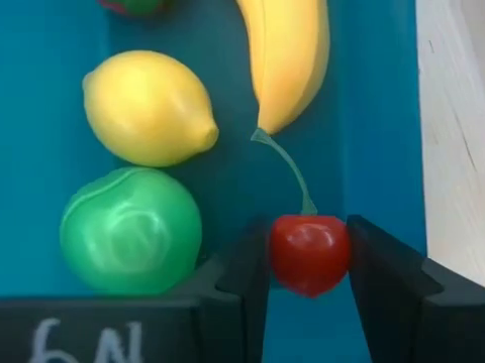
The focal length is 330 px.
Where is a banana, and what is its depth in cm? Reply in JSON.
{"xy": [286, 50], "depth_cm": 11.9}
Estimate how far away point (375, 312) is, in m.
0.08
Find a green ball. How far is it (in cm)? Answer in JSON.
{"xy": [131, 231], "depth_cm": 11.0}
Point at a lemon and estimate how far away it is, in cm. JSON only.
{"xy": [150, 107], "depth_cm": 11.2}
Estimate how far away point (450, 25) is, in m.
0.15
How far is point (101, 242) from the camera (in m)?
0.11
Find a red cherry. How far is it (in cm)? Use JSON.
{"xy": [308, 251], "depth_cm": 9.1}
